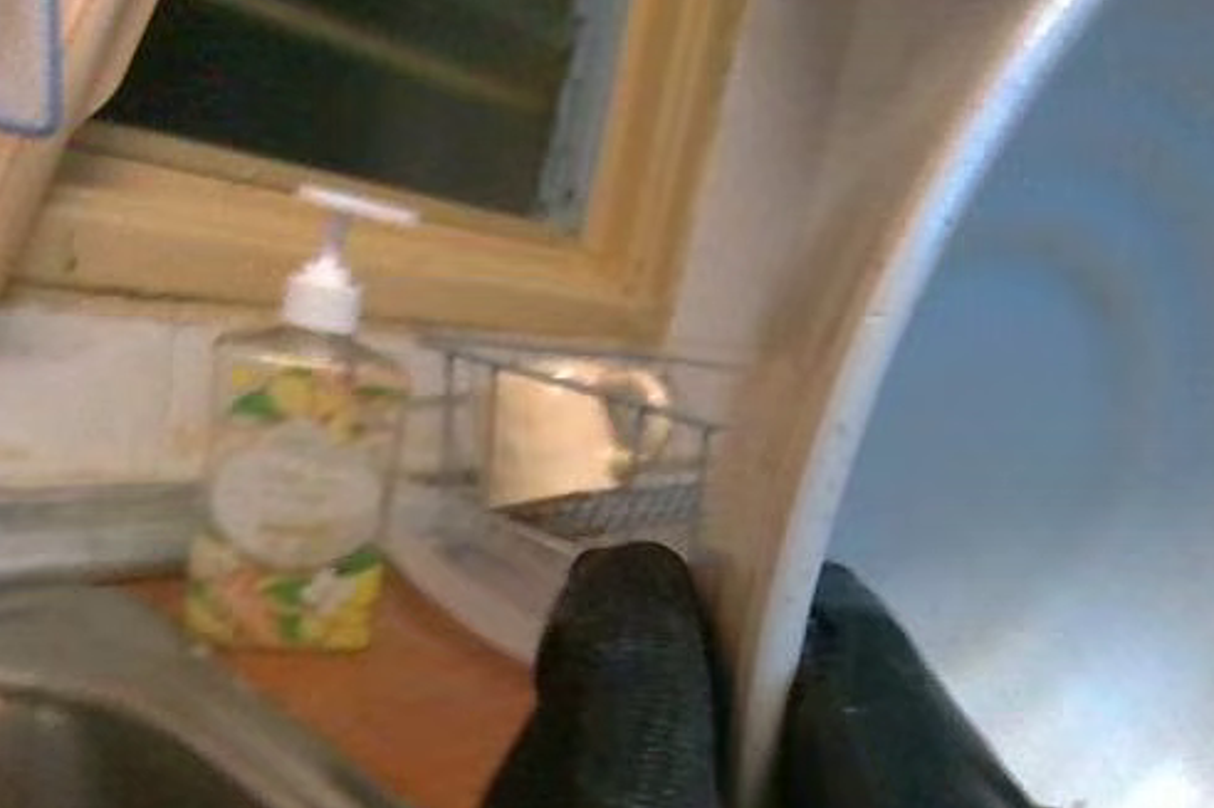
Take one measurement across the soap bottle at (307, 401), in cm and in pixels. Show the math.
Real size ~ 17.8 cm
Edge pixels: (279, 645), (332, 191)
Size in pixels = sqrt((332 - 279)**2 + (645 - 191)**2) = 457 px
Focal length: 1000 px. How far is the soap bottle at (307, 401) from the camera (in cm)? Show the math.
Distance = focal length * real size / size in pixels = 1000 * 17.8 / 457 = 38.9 cm
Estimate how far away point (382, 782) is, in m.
0.334
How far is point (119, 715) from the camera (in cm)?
33.2
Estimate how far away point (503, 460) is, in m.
0.528
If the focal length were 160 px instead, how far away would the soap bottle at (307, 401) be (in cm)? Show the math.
Distance = focal length * real size / size in pixels = 160 * 17.8 / 457 = 6.2 cm
